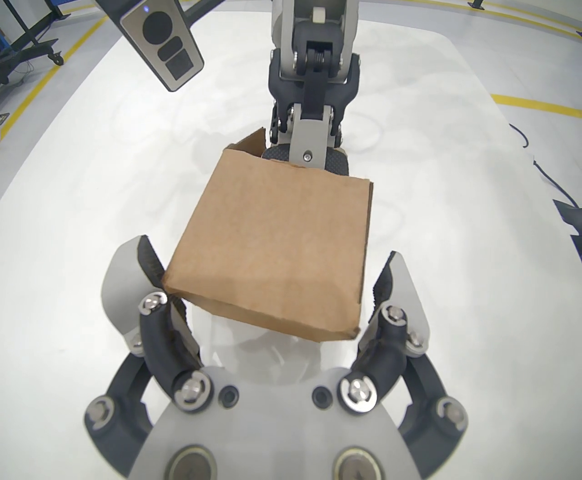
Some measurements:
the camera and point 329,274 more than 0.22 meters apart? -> no
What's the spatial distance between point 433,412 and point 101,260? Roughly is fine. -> 23 centimeters
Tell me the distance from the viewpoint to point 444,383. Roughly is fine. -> 14 centimeters
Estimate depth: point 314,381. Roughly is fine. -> 6 centimeters
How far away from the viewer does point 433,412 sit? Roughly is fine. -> 6 centimeters
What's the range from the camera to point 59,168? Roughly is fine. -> 22 centimeters
